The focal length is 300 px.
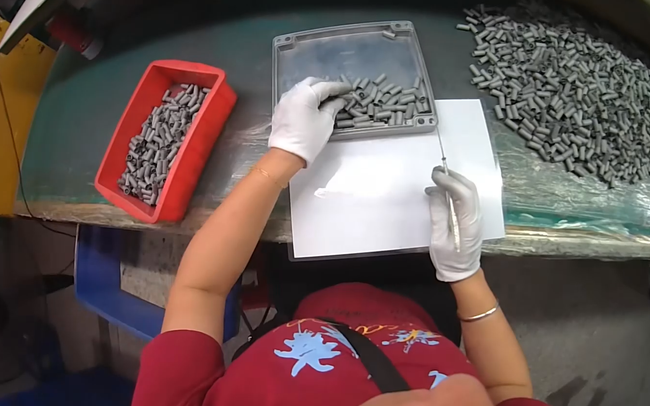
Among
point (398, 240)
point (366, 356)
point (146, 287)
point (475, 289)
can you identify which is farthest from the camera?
point (146, 287)

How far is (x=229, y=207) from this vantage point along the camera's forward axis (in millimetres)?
329

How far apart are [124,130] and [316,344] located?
466 mm

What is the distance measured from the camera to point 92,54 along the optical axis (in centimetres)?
61.2

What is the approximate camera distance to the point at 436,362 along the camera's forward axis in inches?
8.56

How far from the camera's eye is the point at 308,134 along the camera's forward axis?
33.3cm

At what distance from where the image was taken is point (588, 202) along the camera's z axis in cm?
34.4

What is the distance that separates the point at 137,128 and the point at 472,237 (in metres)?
0.551

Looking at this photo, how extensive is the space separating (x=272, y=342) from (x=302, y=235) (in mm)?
182

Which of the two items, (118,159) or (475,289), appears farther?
(118,159)

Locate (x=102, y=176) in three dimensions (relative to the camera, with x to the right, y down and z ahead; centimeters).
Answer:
(-38.8, -5.3, 41.4)

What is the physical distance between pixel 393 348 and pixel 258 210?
0.700ft

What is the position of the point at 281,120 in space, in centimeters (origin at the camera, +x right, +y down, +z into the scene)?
(-5.0, -9.6, 33.5)

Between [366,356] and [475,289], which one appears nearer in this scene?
[366,356]

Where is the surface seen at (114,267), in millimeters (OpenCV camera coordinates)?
(-739, 212, 838)

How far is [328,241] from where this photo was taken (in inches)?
15.58

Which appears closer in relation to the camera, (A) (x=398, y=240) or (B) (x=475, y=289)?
(B) (x=475, y=289)

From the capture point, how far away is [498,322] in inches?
12.07

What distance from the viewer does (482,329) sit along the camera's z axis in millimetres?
310

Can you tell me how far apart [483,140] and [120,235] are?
105.9 centimetres

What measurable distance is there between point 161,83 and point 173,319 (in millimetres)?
419

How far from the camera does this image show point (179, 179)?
1.265 feet

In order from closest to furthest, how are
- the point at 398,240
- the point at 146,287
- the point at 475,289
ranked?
the point at 475,289 → the point at 398,240 → the point at 146,287
